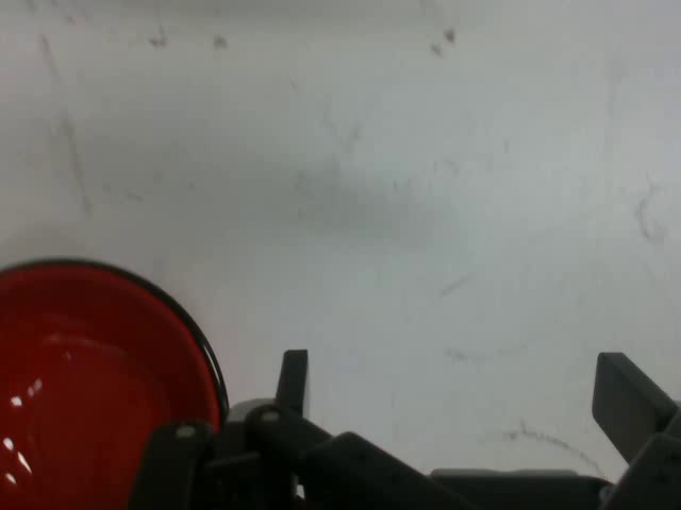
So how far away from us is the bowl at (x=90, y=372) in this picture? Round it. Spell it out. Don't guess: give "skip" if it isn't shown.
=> thirty-three centimetres
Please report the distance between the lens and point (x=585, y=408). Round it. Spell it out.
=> thirty-four centimetres
